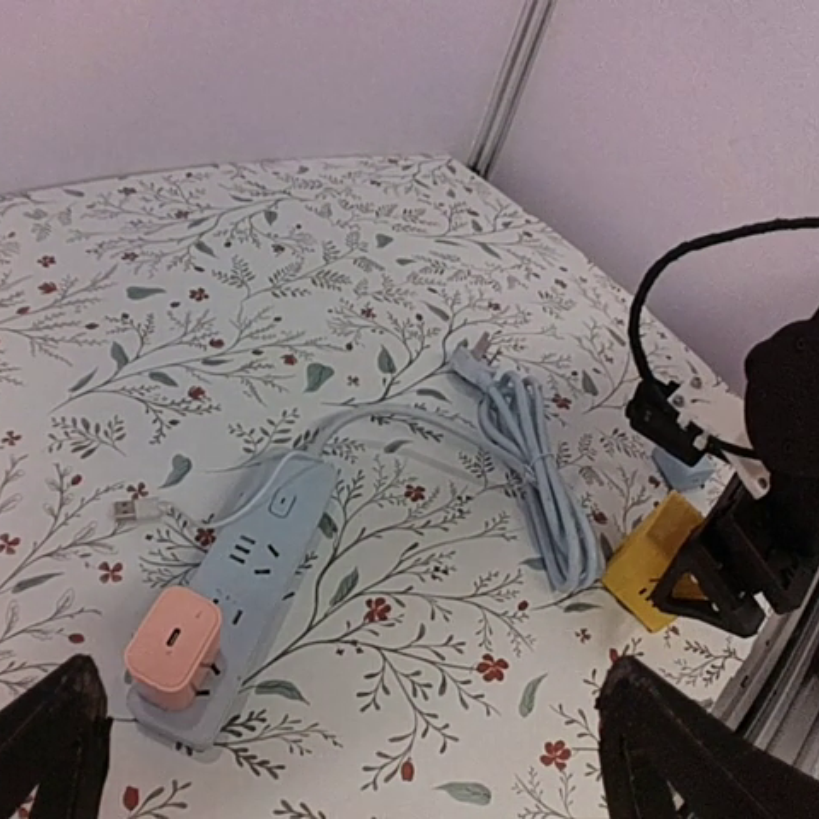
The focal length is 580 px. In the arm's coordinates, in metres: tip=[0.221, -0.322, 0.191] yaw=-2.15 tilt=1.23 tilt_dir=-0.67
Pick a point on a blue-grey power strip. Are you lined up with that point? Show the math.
Blue-grey power strip: pixel (256, 555)
Where the gripper would land, going straight down: (249, 797)
Offset right in the image: about -0.010 m
Offset up in the image: about 0.117 m
Image right, in the arm's axes = (cos(yaw), sin(yaw)) = (cos(-2.15), sin(-2.15)) = (-0.547, -0.837)
Image up, in the arm's axes = (-sin(yaw), cos(yaw)) = (0.837, -0.547)
Move = offset right * image right + offset up * image up = -0.010 * (-0.547, -0.837) + 0.117 * (0.837, -0.547) = (0.103, -0.056) m
Target = tip + move = (0.221, -0.322) + (0.103, -0.056) = (0.324, -0.378) m
Distance to move = sqrt(0.103^2 + (-0.056)^2) = 0.117 m
Lined up (within 0.02 m)? 0.117 >= 0.02, so no
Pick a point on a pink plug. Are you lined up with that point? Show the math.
Pink plug: pixel (176, 640)
Where the gripper would land, going straight down: (249, 797)
Offset right in the image: about -0.039 m
Offset up in the image: about 0.050 m
Image right, in the arm's axes = (cos(yaw), sin(yaw)) = (cos(-2.15), sin(-2.15)) = (-0.547, -0.837)
Image up, in the arm's axes = (-sin(yaw), cos(yaw)) = (0.837, -0.547)
Move = offset right * image right + offset up * image up = -0.039 * (-0.547, -0.837) + 0.050 * (0.837, -0.547) = (0.063, 0.005) m
Target = tip + move = (0.221, -0.322) + (0.063, 0.005) = (0.284, -0.317) m
Distance to move = sqrt(0.063^2 + 0.005^2) = 0.063 m
Lined up (within 0.02 m)? 0.063 >= 0.02, so no
